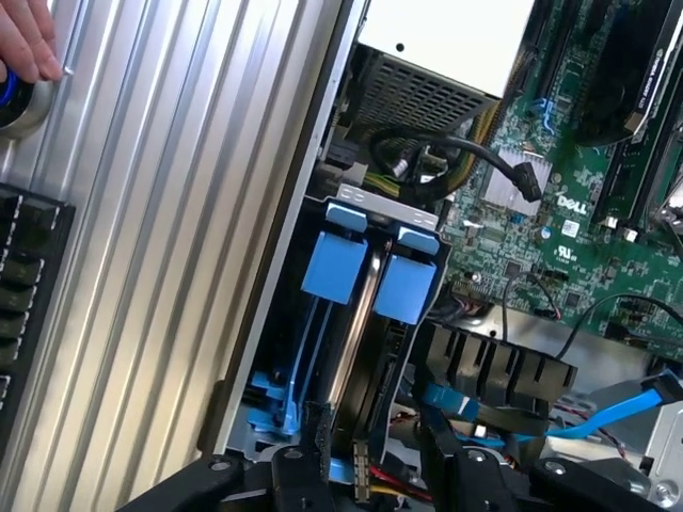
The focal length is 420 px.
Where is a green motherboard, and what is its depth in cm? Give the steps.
Pixel: (589, 260)
Edges: (562, 58), (562, 322)
Apparent size = 322 - 58 = 264 px
Physical size ≈ 20.9 cm
Distance = focal length · physical size / apparent size = 420 · 20.9 / 264 = 33.2 cm
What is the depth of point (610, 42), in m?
0.30
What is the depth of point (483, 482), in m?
0.09
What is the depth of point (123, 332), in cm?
32.1
